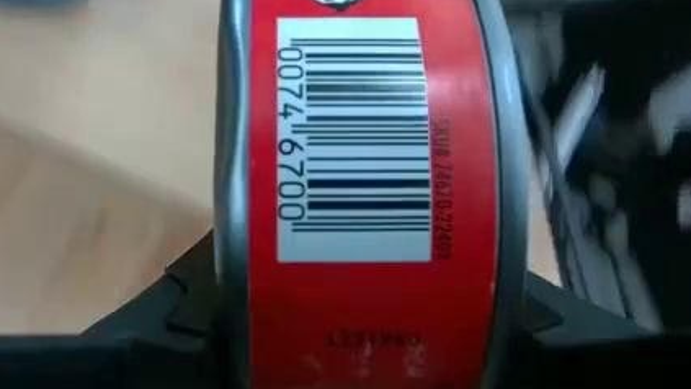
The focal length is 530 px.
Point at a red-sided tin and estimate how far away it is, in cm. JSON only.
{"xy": [371, 129], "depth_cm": 6.4}
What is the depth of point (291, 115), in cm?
6.4
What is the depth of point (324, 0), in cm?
7.1
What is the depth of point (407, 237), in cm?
6.2
